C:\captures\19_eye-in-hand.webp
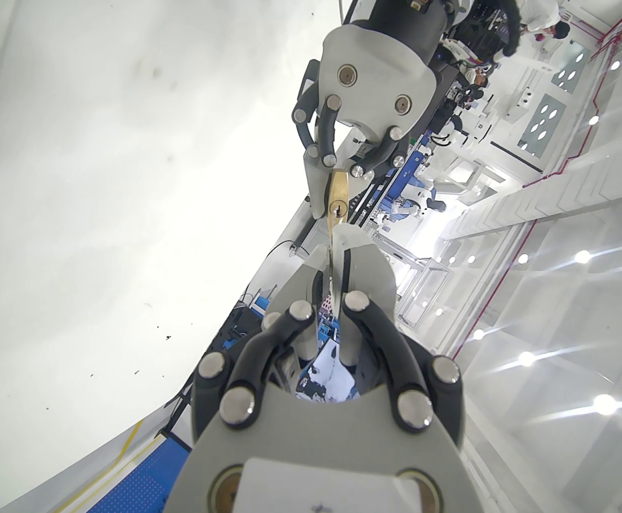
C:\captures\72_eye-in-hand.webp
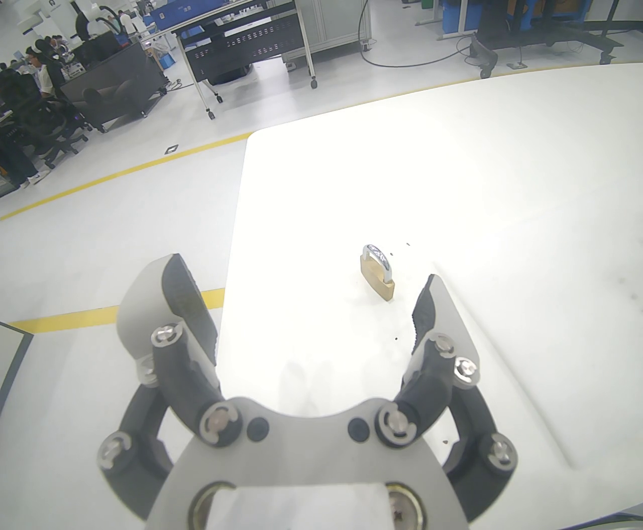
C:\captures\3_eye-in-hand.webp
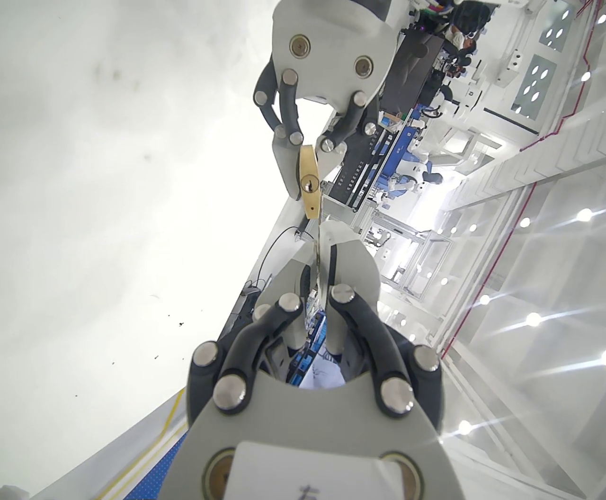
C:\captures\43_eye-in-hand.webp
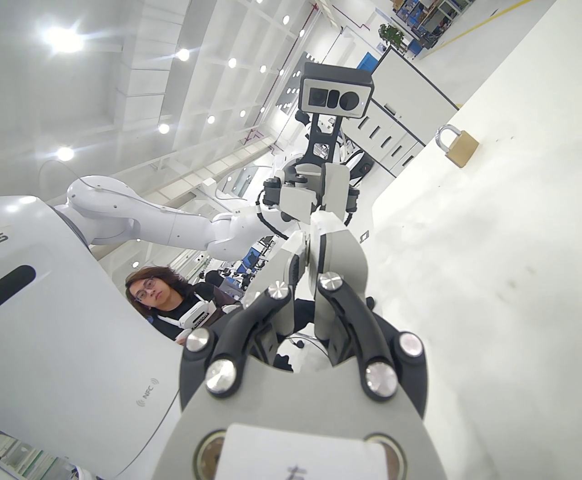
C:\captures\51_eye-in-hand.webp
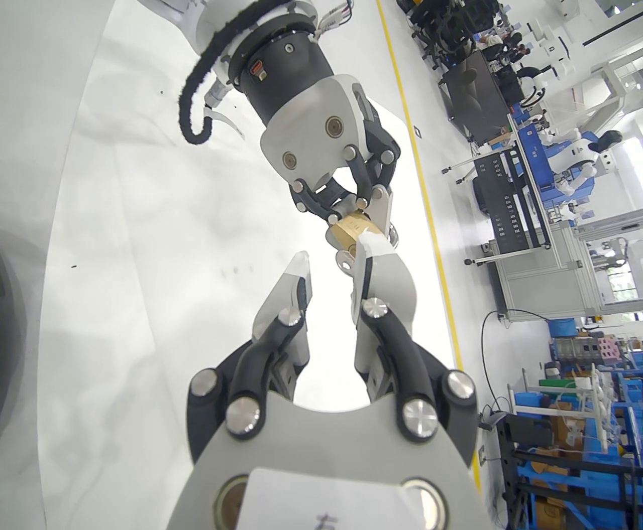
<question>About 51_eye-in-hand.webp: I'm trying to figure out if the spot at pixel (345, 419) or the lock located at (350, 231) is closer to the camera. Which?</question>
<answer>The spot at pixel (345, 419)</answer>
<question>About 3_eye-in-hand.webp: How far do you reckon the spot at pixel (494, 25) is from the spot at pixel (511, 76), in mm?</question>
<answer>About 1119 millimeters</answer>
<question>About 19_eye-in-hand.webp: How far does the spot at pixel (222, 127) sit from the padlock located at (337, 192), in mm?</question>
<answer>About 177 millimeters</answer>
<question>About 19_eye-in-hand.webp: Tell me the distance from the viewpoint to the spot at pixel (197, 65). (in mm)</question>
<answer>About 187 millimeters</answer>
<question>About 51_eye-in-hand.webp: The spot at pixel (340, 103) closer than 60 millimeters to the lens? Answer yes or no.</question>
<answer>No</answer>
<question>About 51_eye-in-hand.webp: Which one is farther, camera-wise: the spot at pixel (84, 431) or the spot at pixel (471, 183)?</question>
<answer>The spot at pixel (471, 183)</answer>
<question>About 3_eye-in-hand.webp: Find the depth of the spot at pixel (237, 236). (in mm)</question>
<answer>About 469 millimeters</answer>
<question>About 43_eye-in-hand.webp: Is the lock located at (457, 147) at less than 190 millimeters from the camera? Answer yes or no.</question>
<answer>No</answer>
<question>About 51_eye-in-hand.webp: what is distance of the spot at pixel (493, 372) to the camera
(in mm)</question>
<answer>About 2052 millimeters</answer>
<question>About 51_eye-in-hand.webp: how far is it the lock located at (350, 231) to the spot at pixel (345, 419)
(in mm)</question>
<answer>About 123 millimeters</answer>
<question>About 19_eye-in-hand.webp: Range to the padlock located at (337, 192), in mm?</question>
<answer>About 156 millimeters</answer>
